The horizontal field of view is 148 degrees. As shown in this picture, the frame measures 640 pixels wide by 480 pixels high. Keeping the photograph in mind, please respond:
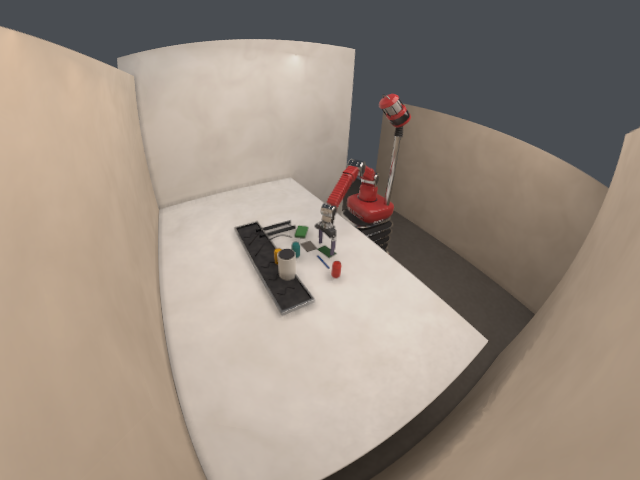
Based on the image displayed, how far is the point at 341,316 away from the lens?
1.189 m

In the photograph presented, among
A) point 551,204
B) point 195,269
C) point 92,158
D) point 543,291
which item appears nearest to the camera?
point 92,158

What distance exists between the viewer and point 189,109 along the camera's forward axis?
170.4 centimetres

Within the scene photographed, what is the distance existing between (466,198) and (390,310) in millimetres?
2074

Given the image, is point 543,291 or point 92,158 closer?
point 92,158

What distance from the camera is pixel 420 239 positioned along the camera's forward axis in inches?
121.10

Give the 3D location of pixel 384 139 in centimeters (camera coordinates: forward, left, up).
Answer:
(339.3, -96.1, 149.7)

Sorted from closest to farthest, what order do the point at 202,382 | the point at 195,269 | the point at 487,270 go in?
the point at 202,382 → the point at 195,269 → the point at 487,270

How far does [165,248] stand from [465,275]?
2.996 m

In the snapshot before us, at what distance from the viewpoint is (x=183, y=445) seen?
0.545m

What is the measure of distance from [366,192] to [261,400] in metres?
1.663

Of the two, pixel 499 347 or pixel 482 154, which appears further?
pixel 482 154

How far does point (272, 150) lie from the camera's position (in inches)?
92.50

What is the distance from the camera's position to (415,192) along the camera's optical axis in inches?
126.49

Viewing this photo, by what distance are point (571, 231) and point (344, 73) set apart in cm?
283.9

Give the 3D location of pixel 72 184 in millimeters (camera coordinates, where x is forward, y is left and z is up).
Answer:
(422, 679, 152)

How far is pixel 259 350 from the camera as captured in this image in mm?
1007

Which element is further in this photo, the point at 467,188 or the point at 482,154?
the point at 467,188

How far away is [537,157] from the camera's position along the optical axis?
1634 mm

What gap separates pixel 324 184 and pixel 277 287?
188.1 cm

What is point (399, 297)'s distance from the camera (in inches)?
51.13

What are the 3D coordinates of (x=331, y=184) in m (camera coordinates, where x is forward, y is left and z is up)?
(2.987, -0.141, 0.682)

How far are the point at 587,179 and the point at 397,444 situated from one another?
265.7cm
